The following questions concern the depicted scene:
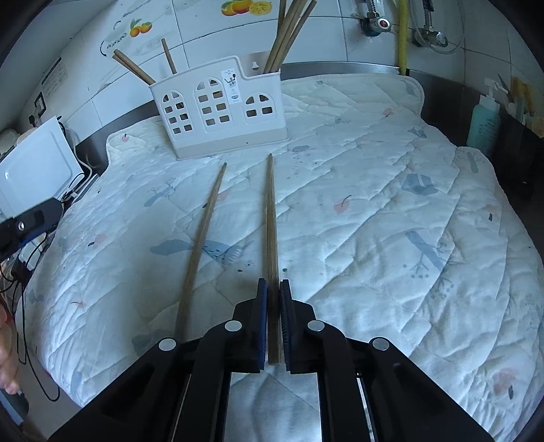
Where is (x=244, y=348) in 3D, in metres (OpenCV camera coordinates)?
(-0.010, 0.045, 0.064)

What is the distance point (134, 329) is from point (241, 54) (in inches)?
18.88

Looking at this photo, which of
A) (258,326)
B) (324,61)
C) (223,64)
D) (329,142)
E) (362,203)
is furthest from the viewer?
(324,61)

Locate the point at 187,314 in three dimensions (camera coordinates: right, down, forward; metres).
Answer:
(-0.059, 0.064, 0.128)

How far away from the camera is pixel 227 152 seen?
0.302m

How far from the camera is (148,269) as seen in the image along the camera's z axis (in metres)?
0.164

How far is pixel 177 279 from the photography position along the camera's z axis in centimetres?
15.2

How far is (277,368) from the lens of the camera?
0.097 meters

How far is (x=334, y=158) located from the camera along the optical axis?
0.242 metres

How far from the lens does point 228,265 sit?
15.4 centimetres

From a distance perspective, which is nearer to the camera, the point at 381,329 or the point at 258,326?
the point at 258,326

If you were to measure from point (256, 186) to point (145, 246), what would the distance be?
5.25 inches

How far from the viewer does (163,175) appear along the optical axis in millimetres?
296

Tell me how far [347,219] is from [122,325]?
0.680ft

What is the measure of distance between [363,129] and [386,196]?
0.601ft

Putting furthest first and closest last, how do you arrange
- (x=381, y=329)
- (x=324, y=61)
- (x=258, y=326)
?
(x=324, y=61)
(x=381, y=329)
(x=258, y=326)

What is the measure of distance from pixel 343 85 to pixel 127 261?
17.59 inches

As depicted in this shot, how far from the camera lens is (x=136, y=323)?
0.126m

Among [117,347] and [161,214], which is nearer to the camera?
[117,347]

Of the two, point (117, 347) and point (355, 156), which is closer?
point (117, 347)

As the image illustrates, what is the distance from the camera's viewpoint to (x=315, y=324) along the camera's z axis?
73 millimetres

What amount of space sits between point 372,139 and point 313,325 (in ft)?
0.950

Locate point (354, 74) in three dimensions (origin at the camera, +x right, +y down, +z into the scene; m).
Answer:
(0.159, -0.287, 0.316)
